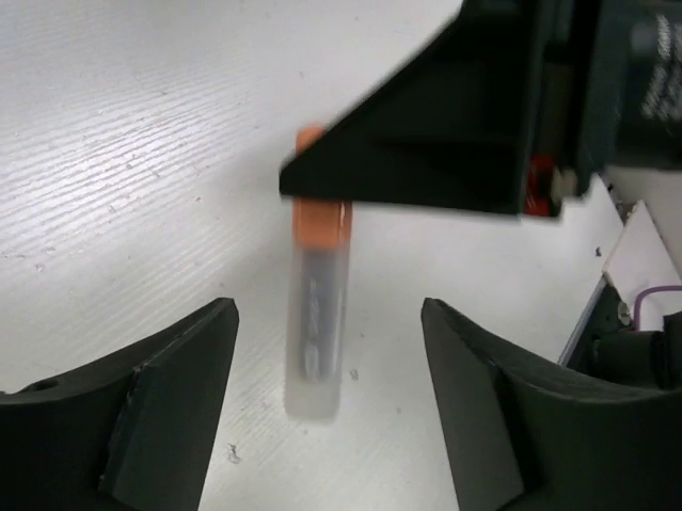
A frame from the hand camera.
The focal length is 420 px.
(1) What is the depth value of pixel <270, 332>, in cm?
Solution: Around 24.8 cm.
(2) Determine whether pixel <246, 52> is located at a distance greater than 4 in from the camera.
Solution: Yes.
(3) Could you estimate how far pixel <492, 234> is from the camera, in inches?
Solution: Around 15.4 in.
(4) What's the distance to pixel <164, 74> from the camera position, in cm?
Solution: Around 24.0 cm.
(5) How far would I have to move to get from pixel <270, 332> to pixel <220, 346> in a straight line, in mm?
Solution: Around 117 mm.
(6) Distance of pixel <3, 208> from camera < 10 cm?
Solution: No.
